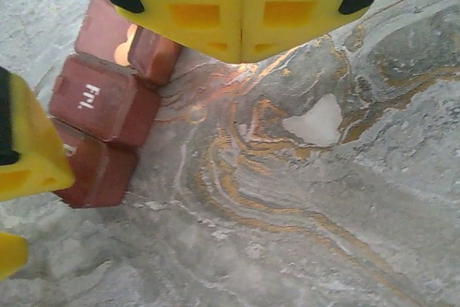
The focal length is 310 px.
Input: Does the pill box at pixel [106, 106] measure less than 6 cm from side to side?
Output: yes
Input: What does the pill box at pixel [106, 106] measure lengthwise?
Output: about 4 cm
